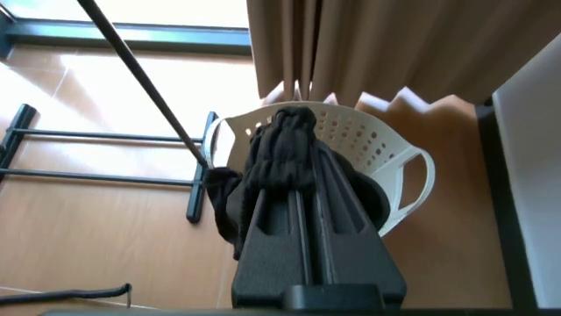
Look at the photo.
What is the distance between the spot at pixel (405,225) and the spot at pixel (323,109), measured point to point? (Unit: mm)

461

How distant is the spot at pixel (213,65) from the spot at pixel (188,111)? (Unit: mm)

231

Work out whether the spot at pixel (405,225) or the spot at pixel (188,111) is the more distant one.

spot at pixel (188,111)

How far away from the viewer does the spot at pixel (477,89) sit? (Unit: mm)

948

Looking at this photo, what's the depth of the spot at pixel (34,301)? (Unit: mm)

802

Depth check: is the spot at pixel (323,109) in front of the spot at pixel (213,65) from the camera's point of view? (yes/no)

Yes.

